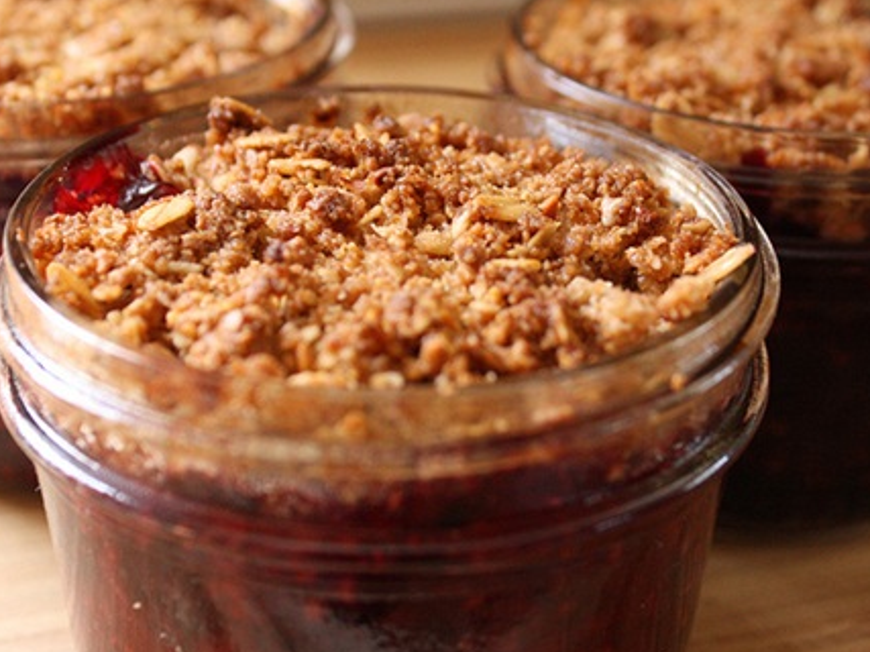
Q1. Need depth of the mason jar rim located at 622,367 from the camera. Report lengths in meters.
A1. 0.235 meters

